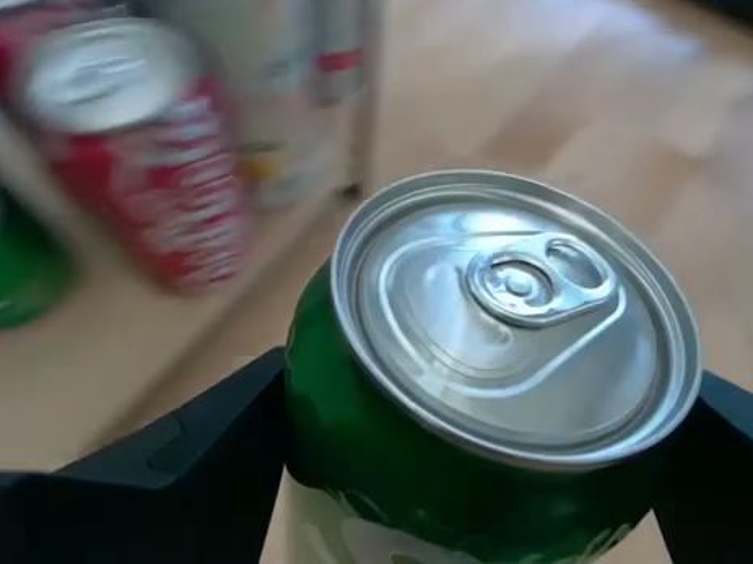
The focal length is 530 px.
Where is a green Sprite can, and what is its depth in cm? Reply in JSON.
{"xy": [495, 371], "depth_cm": 7.0}
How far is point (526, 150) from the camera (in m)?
0.42
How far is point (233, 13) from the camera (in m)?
0.19
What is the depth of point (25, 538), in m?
0.04
